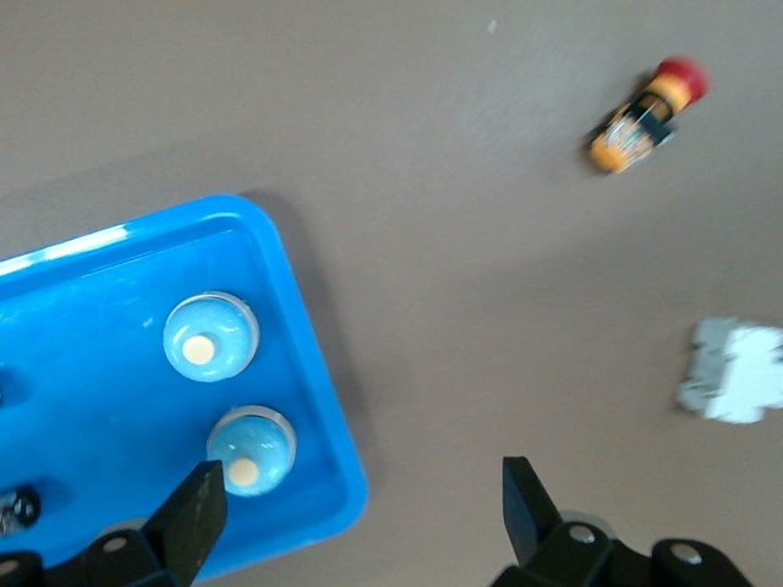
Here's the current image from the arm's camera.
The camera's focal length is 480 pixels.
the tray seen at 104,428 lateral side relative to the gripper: left
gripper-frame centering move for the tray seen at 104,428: 20.6 cm to the left; 6.3 cm down
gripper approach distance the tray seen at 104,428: 18.6 cm
